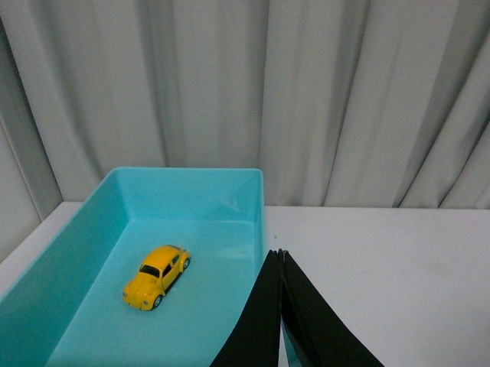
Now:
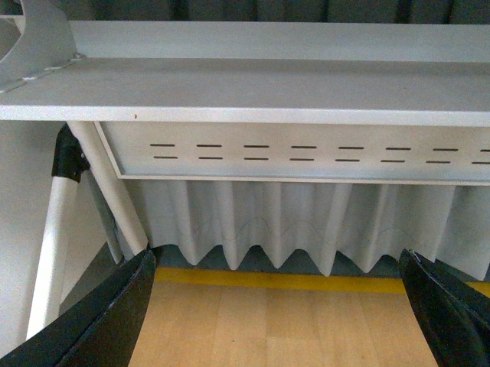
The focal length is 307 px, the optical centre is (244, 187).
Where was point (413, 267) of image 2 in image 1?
on the gripper
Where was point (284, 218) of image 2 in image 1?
hidden
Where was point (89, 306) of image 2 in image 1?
on the gripper
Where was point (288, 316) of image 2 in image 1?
hidden
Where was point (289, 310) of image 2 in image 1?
hidden
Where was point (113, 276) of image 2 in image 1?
on the gripper
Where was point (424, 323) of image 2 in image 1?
on the gripper
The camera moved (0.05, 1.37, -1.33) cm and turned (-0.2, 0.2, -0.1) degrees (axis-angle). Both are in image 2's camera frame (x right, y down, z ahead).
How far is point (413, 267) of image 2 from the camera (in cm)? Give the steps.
Same point in image 1: it moves with the camera, so can't triangulate
Estimated depth: about 9.2 cm
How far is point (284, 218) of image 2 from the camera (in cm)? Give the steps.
Same point in image 1: hidden, so can't triangulate
Estimated depth: about 74.9 cm
